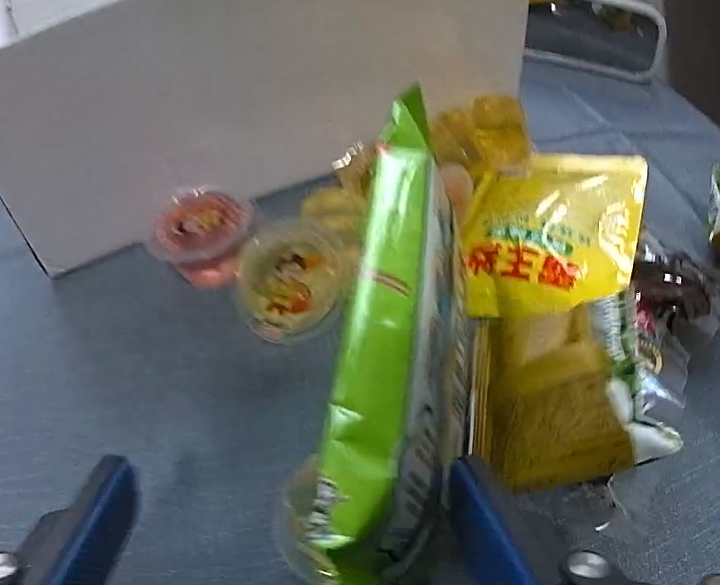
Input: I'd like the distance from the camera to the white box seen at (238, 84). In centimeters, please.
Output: 20.3
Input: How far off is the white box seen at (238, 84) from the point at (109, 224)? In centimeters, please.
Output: 9.0
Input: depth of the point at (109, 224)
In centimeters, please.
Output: 22.0
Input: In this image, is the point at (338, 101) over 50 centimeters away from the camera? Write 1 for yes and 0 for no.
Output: 0
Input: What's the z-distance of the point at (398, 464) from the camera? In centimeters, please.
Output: 9.5
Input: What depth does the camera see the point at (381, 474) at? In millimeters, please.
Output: 92
